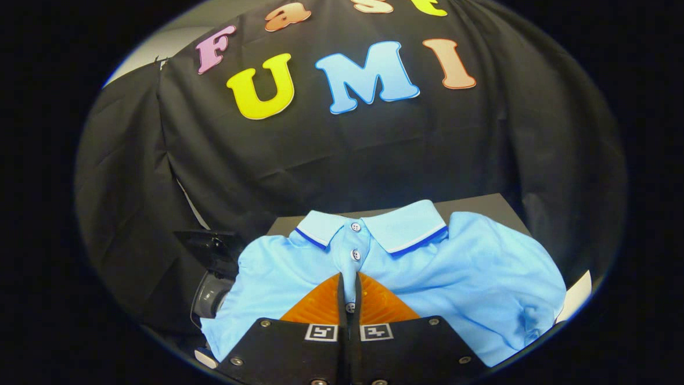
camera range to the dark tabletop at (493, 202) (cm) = 19.8
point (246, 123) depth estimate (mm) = 713
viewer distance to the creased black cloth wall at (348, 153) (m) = 0.758
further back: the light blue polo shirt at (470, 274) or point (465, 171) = point (465, 171)
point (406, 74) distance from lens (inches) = 21.2
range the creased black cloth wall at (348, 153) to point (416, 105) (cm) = 34.9
